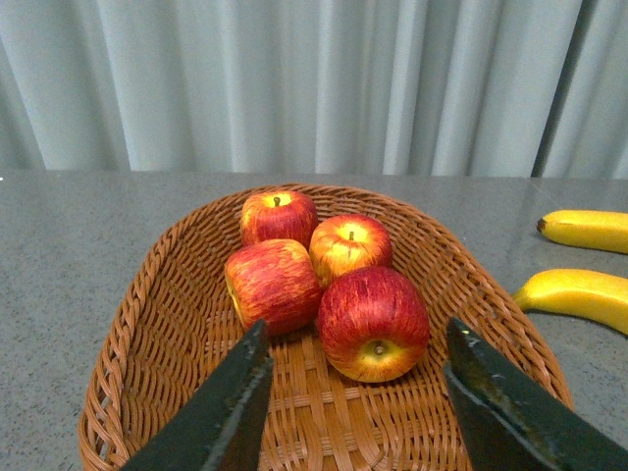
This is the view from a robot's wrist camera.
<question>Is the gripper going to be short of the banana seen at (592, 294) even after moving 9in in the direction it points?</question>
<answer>no</answer>
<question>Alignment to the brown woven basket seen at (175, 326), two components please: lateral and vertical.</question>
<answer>4.1in left; 4.5in down</answer>
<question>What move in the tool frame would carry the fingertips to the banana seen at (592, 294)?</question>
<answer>8.5in right; 4.9in down; 6.8in forward</answer>
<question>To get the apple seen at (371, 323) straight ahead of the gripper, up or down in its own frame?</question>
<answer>down</answer>
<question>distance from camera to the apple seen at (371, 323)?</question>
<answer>roughly 8.7in</answer>
